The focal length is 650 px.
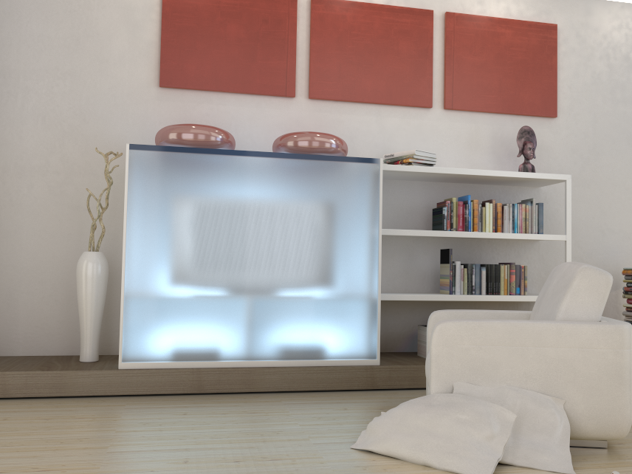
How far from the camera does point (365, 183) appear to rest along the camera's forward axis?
4.41 metres

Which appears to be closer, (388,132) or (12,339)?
(12,339)

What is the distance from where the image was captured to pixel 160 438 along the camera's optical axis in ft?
10.0

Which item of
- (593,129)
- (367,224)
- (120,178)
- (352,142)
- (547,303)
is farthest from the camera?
(593,129)

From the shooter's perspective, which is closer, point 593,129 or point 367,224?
point 367,224

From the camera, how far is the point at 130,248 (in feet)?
13.4

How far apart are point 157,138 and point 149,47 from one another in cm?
88

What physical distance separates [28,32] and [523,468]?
13.9ft

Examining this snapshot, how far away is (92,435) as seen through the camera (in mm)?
3101

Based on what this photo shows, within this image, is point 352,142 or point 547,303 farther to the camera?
point 352,142

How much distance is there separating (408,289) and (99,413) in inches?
99.6

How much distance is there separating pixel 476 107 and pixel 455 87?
0.79ft

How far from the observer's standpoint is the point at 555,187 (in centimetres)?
544

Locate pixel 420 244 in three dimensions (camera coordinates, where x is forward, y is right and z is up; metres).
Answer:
(5.18, 0.83, -0.06)

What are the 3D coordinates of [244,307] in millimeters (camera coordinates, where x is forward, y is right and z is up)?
(4209, -460, -452)

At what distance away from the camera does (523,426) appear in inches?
111

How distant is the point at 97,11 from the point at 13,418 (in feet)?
9.53

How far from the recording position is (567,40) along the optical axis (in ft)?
18.1

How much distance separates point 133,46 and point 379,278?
246 centimetres

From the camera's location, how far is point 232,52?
4.92 meters

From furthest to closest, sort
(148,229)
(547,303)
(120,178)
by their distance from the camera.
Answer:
(120,178) → (148,229) → (547,303)

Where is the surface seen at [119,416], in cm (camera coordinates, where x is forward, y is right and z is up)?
(349, -104, -95)

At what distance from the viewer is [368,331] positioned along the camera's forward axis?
437 centimetres
